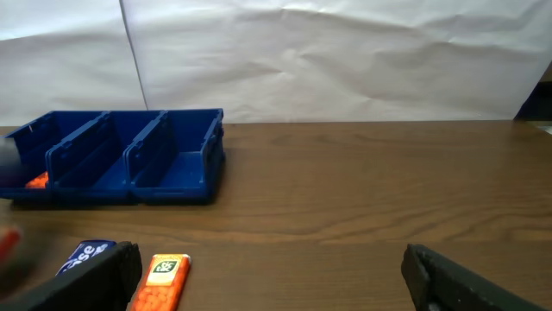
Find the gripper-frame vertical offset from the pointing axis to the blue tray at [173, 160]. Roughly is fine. 16 cm down
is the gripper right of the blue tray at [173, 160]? yes
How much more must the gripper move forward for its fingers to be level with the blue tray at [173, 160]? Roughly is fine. 34 cm
